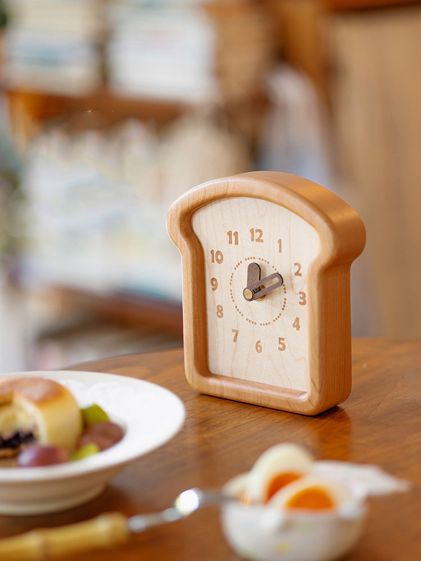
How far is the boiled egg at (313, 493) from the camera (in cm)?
78.7
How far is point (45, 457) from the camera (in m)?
0.837
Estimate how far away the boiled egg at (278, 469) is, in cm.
80.6
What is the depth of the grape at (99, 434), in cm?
87.5
